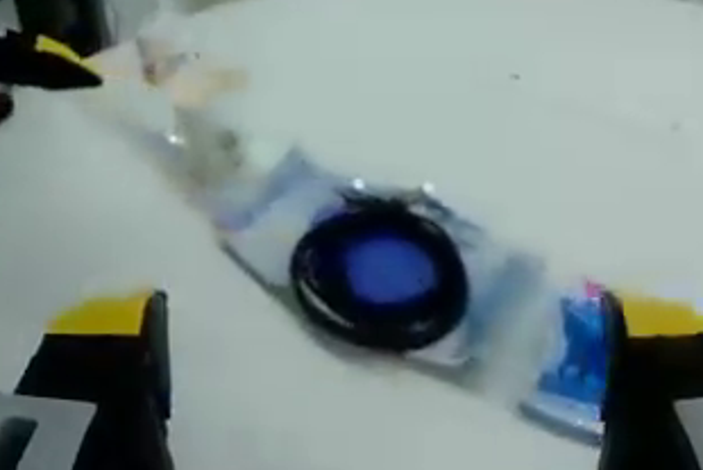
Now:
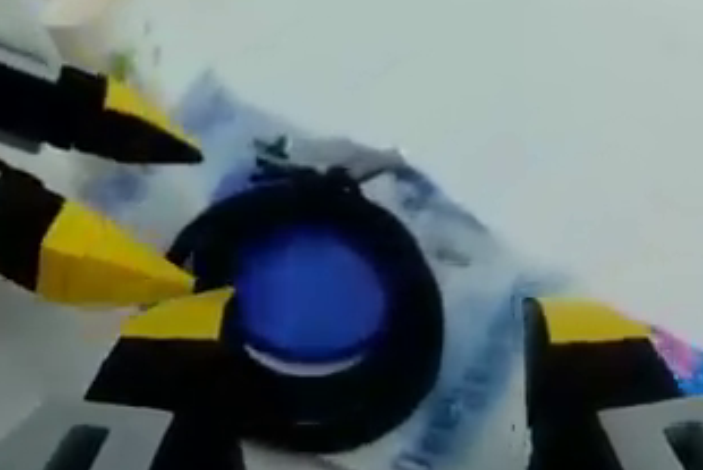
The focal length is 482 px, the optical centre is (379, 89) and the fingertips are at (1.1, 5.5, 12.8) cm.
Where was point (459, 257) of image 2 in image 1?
[471, 246]
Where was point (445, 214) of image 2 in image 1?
[460, 225]
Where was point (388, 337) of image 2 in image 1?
[438, 291]
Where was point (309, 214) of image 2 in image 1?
[380, 225]
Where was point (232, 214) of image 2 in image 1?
[329, 227]
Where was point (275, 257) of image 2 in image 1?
[363, 250]
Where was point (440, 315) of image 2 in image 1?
[466, 273]
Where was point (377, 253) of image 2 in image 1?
[427, 245]
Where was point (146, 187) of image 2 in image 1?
[262, 218]
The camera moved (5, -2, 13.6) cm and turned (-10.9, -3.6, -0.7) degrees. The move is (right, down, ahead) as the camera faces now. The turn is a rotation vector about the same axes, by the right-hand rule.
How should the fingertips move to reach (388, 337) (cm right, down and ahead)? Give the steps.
Same point in image 1: (438, 291)
Lens distortion: large, but it has little effect on this depth
Without the rotation = (438, 291) rotated by (10.9, 3.6, 0.7) degrees = (463, 192)
Disparity in y = 192 − 337 = -145 px
Pixels from centre = 192 − 89 = 103 px
Depth = (focal length × move down − pixels from centre × move ahead) / disparity = (482 × (-2) − 103 × 13.6) / (-145) = (-964 − 1400.8) / (-145) = -2364.8 / (-145) = 16.3 cm
Right of the camera ≈ 0.3 cm
Down from the camera ≈ 9.3 cm
Offset = (right, down, depth) − fingertips = (0.3, 9.3, 16.3) − (1.1, 5.5, 12.8) = (-0.8, 3.8, 3.5) cm
Between the fingers? no
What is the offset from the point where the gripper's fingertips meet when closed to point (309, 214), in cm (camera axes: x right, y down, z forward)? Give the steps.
Same point in image 1: (380, 225)
Lens distortion: small
Without the rotation = (380, 225) rotated by (10.9, 3.6, 0.7) degrees = (409, 130)
Disparity in x = 409 − 309 = 100 px
Pixels from centre = 409 − 379 = 30 px
Depth = (focal length × move right − pixels from centre × move ahead) / disparity = (482 × 5 − 30 × 13.6) / 100 = (2410 − 408) / 100 = 2002 / 100 = 20.0 cm
Right of the camera ≈ -3.0 cm
Down from the camera ≈ 5.4 cm
Offset = (right, down, depth) − fingertips = (-3.0, 5.4, 20.0) − (1.1, 5.5, 12.8) = (-4.1, -0.1, 7.2) cm
Between the fingers? no
